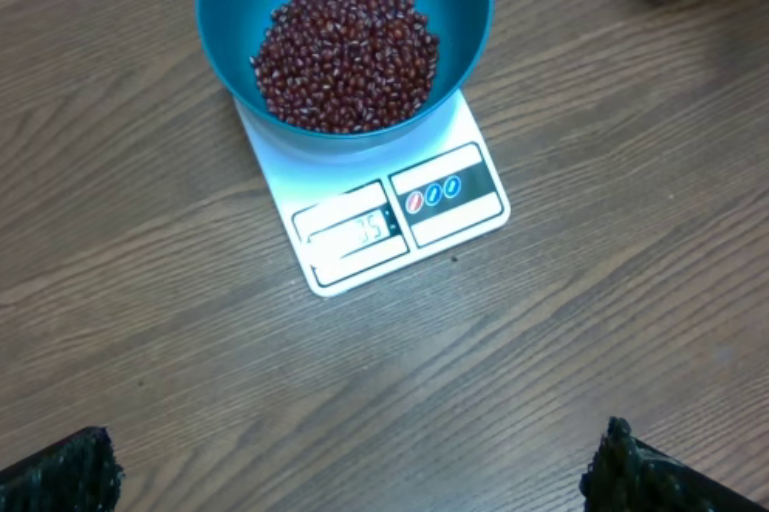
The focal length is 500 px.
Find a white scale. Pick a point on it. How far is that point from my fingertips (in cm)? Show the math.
Where the fingertips would meet: pixel (358, 457), depth ≈ 9.5 cm
White scale: pixel (381, 206), depth ≈ 35.2 cm
Ahead = object depth - fingertip depth = 35.2 - 9.5 = 25.7 cm
Right of the fingertips ≈ 1.3 cm
Down from the fingertips ≈ -8.5 cm
Distance = √(ahead² + right² + down²) = √(25.7² + 1.3² + (-8.5)²) = 27.1 cm
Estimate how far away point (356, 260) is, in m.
0.351
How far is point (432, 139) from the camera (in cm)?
35.5
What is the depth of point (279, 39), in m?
0.333
